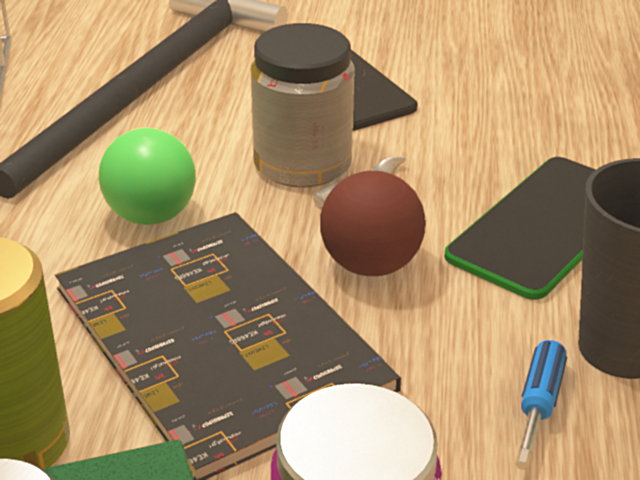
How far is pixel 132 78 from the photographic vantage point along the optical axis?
929 millimetres

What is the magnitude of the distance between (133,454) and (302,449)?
0.421ft

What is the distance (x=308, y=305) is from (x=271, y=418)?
0.10m

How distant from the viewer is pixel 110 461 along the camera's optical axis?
0.58m

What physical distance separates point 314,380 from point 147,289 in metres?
0.13

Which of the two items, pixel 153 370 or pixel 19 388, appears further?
pixel 153 370

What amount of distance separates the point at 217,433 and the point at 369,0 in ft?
1.94

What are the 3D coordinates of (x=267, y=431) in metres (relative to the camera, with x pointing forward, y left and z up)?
(0.632, 0.029, -0.105)

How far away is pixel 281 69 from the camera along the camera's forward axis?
0.79 m

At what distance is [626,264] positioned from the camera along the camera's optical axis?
0.63 m

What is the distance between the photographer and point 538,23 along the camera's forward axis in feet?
3.51

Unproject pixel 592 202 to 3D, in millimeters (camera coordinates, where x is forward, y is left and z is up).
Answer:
(633, -149, 21)

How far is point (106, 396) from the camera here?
2.198 feet

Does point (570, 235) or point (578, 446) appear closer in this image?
point (578, 446)

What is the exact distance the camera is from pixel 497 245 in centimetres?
77.7

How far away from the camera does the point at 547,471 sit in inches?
24.65

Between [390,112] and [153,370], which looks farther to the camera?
[390,112]
